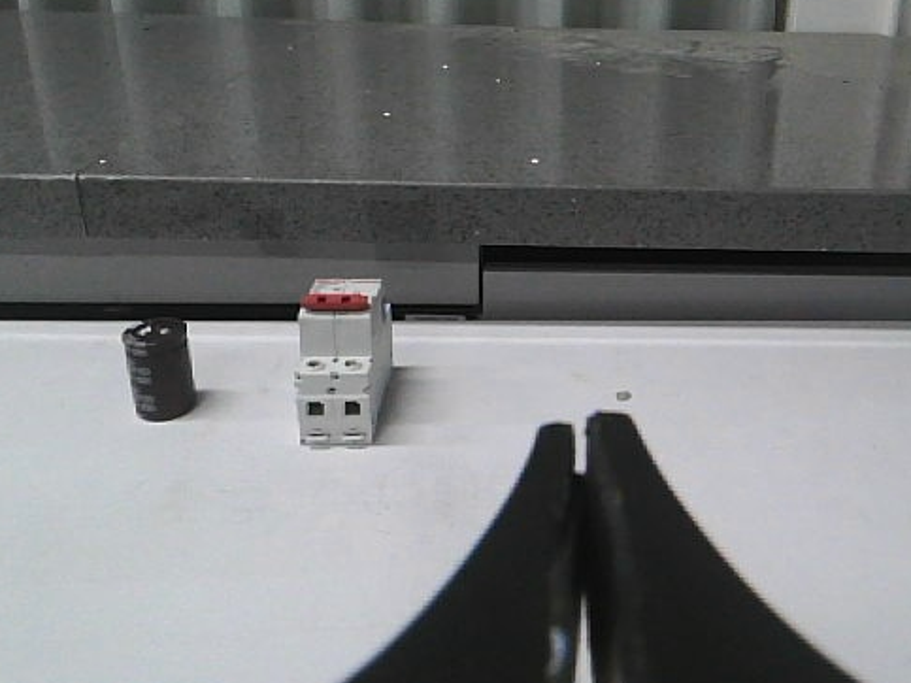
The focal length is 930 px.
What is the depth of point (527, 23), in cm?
111.5
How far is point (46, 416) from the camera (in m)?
0.486
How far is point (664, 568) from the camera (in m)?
0.079
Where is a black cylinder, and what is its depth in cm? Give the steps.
Location: (157, 344)
Opposite edges: (152, 319), (166, 420)
Span in pixels = √((166 - 152)² + (420 - 319)²) = 102 px
True span ≈ 5.2 cm
Distance from the camera = focal length · true span / span in pixels = 930 · 5.2 / 102 = 47.4 cm
